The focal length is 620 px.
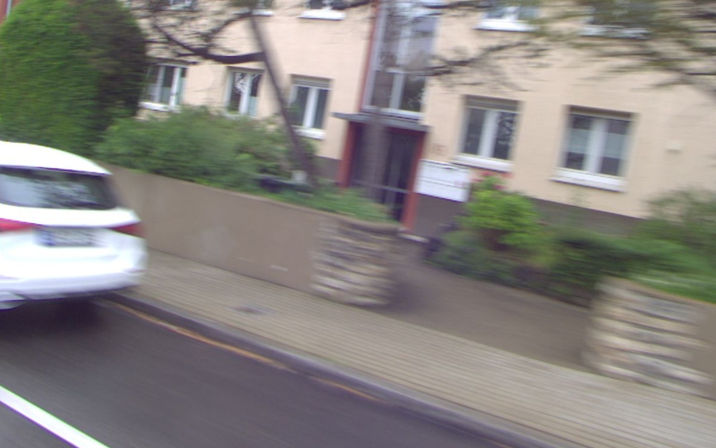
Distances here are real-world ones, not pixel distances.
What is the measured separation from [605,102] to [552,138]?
1.14 meters

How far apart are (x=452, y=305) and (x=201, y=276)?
3.02 metres

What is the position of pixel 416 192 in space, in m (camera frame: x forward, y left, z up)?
(13.61, -1.27, 0.67)

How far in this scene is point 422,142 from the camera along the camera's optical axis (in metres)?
13.5

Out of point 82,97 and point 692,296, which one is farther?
point 82,97

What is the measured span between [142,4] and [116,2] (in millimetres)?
463

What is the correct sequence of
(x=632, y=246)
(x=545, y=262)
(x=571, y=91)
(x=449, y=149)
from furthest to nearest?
(x=449, y=149), (x=571, y=91), (x=545, y=262), (x=632, y=246)

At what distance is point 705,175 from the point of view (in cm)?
1104

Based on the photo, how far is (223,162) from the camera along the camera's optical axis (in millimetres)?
8623

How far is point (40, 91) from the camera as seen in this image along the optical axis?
9879mm

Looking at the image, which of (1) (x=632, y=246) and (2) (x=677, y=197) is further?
(2) (x=677, y=197)

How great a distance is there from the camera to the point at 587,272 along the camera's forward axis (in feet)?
30.6

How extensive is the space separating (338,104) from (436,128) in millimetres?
2578

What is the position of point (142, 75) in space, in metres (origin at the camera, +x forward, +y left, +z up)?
(10.03, 3.53, 2.34)

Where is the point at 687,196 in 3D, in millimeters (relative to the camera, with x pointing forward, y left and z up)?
(10010, -5248, 428)

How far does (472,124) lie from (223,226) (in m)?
7.09

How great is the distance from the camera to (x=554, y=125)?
12.2 m

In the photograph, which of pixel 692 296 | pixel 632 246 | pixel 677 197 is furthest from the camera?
pixel 677 197

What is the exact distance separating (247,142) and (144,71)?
8.28 feet

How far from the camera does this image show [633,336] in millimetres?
5368

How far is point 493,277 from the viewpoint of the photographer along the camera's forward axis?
33.1 ft

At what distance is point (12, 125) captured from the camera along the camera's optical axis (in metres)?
10.5

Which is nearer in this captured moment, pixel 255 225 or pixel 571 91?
pixel 255 225
